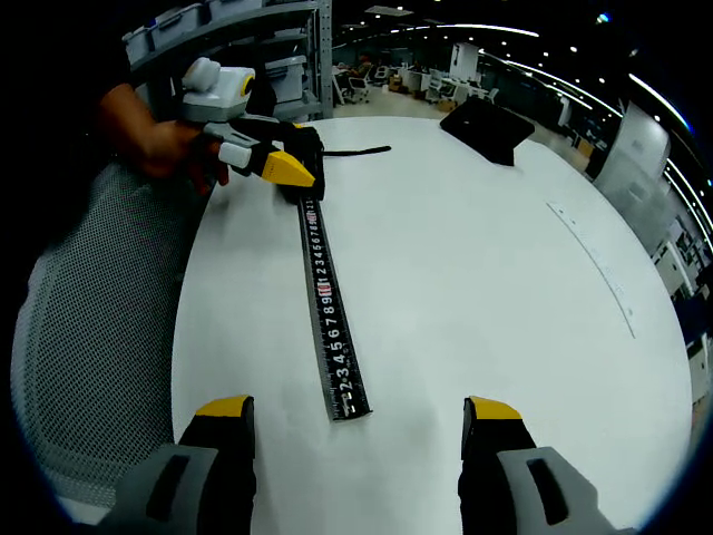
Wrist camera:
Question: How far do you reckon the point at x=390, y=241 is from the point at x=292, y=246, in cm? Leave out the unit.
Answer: 9.7

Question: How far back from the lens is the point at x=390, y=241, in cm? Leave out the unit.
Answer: 22.9

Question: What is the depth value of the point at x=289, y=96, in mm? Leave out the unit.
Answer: 951

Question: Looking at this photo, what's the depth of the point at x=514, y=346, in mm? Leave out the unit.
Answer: 166

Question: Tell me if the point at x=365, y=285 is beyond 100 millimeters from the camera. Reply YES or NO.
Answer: YES

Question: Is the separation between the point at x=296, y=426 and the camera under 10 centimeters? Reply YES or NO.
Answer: NO

